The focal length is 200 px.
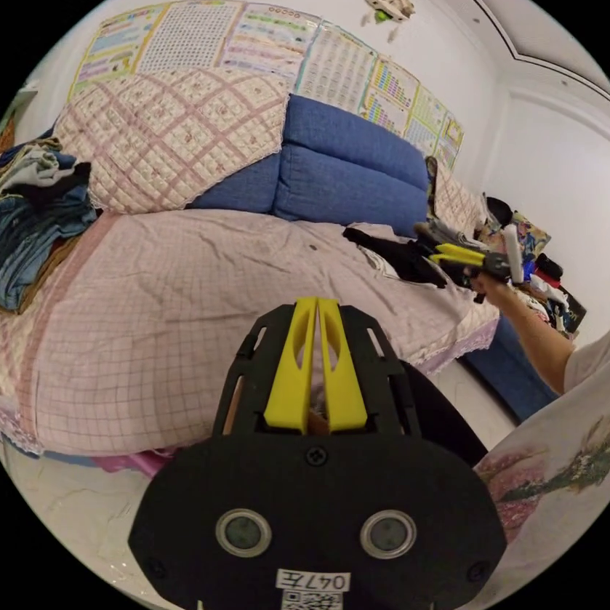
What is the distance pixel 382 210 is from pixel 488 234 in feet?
7.08

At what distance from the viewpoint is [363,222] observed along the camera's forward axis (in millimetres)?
1361

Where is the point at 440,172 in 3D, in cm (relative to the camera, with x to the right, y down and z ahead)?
(138.1, -137.7, 155.4)

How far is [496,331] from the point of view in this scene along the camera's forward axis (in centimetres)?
127.9

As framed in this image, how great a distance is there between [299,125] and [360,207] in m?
0.68

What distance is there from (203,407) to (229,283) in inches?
14.04

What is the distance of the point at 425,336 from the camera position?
619mm

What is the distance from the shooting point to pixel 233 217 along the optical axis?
93.8 centimetres

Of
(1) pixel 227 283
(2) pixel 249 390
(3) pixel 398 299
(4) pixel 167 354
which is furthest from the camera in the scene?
(3) pixel 398 299

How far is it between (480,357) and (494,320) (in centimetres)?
63.2

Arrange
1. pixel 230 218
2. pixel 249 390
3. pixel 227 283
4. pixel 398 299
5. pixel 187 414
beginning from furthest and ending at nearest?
pixel 230 218 > pixel 398 299 > pixel 227 283 > pixel 187 414 > pixel 249 390

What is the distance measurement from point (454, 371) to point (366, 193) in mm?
1877

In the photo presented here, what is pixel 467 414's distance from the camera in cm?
128.1

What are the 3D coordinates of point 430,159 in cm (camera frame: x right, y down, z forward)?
(129.2, -153.8, 156.4)

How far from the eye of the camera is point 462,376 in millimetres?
1632

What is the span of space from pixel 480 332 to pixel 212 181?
188.4 centimetres

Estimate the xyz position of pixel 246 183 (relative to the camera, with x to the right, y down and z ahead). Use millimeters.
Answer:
(-326, -654, 976)

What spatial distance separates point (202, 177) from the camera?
830 mm

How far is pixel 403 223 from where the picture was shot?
1.51 m

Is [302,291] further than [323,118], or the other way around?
[323,118]

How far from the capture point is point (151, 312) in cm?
40.6

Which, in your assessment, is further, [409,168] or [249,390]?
[409,168]
